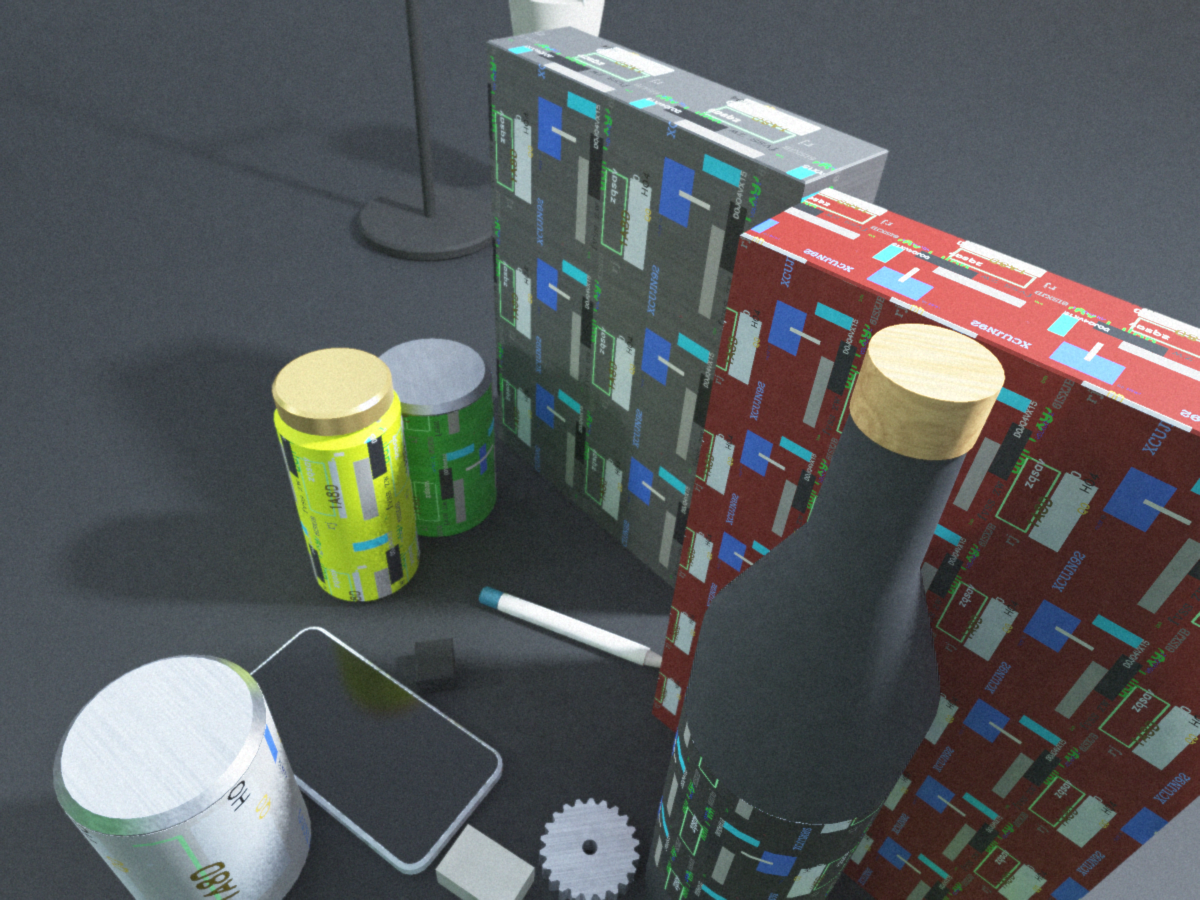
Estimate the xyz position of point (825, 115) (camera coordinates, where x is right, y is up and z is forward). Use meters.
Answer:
(0.319, 0.473, 1.171)

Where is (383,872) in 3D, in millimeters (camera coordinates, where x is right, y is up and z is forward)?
(-100, -196, 384)

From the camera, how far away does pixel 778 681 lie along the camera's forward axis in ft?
0.771

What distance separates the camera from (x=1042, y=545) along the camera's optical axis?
24.2 centimetres

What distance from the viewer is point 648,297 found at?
420mm

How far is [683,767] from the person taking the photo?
29.4 centimetres

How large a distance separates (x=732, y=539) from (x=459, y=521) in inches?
9.49

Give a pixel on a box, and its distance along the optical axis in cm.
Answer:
(629, 261), 42.0 cm

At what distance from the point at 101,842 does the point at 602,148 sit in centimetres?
35.3

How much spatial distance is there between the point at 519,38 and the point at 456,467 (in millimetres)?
240

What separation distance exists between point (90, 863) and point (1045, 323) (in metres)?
0.448

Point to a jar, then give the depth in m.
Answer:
(348, 471), 0.423 m

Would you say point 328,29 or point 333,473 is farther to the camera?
point 328,29

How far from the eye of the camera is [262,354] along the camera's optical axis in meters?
0.676

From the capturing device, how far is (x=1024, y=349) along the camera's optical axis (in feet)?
0.728

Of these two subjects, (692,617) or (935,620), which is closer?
(935,620)

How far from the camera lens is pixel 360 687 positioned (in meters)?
0.446

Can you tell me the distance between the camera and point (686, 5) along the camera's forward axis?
62.11 inches
